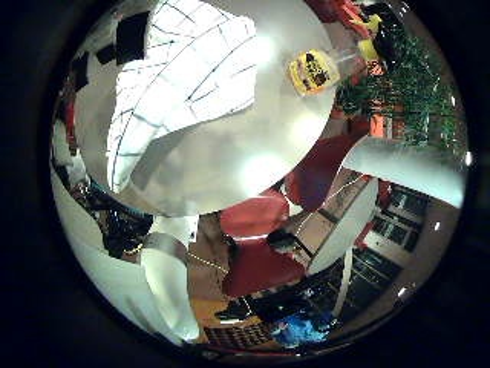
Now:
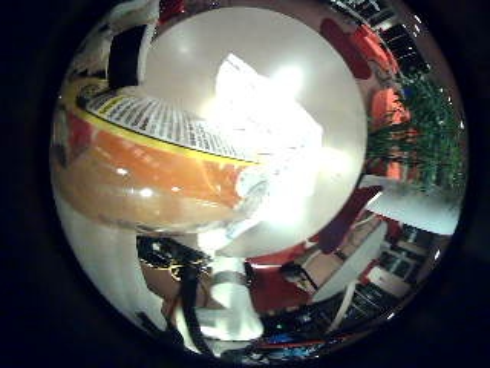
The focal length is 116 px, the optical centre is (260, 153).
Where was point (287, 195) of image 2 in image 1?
[213, 103]
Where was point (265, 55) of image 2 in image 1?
out of view
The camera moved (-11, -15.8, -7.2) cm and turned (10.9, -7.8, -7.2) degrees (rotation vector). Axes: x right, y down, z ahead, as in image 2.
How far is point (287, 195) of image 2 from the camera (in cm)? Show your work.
Match in image 1: (213, 103)
Lens distortion: too large to triangulate
Depth by eye: about 27.4 cm
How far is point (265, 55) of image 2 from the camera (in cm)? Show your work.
Match in image 1: out of view, so can't triangulate
Depth by eye: about 29.2 cm
